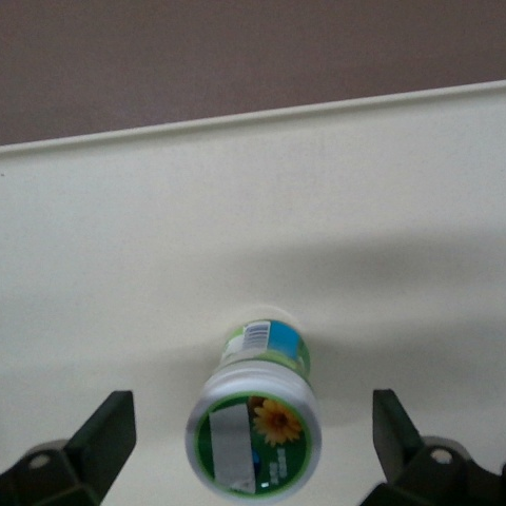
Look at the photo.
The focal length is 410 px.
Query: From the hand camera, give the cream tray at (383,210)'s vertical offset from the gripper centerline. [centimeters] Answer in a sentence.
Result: In the end effector frame, the vertical misalignment between the approach axis and the cream tray at (383,210) is 6.8 centimeters up.
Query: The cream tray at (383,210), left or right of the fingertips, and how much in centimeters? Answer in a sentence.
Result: The side offset from the fingertips to the cream tray at (383,210) works out to 6.6 centimeters to the right.
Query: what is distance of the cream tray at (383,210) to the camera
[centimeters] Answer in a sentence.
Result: Seen from the camera, the cream tray at (383,210) lies at a depth of 22.7 centimeters.
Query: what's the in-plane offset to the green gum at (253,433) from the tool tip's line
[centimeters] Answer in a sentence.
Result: Getting the TCP in line with the green gum at (253,433) takes 0.1 centimeters to the left and 1.7 centimeters down.
